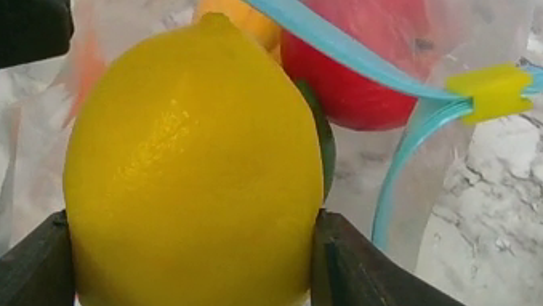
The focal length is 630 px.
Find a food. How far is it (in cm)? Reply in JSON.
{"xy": [191, 181], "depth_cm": 12.5}
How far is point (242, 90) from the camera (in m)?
0.13
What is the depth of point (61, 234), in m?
0.13
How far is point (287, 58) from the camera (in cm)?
27.4
